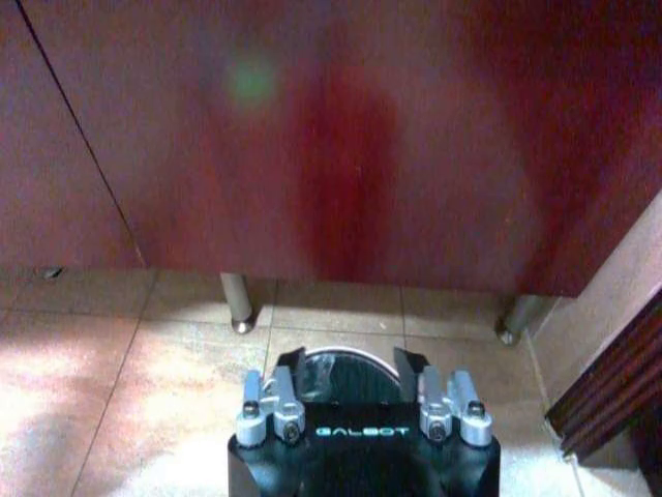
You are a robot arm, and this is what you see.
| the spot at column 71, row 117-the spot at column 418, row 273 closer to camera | The spot at column 71, row 117. |
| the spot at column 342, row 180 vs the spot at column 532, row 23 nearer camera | The spot at column 532, row 23. |
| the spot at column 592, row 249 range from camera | 50.3 centimeters. |
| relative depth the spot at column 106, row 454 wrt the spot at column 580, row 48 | 22.9 centimeters. |
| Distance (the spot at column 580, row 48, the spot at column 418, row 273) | 30.1 centimeters. |
